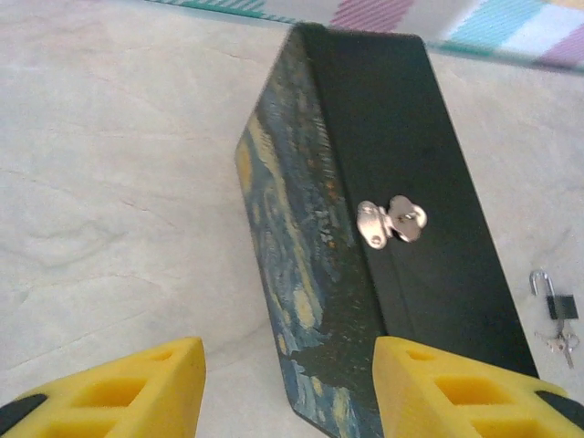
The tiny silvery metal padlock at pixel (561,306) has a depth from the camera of 16.5 inches.
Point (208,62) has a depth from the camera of 14.7 inches.
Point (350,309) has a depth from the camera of 7.3 inches.
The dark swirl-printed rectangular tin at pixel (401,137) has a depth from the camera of 7.7 inches.
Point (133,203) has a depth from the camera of 12.4 inches.
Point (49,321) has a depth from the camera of 10.8 inches.
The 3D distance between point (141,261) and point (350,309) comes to 7.8 inches.
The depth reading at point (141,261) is 12.0 inches.
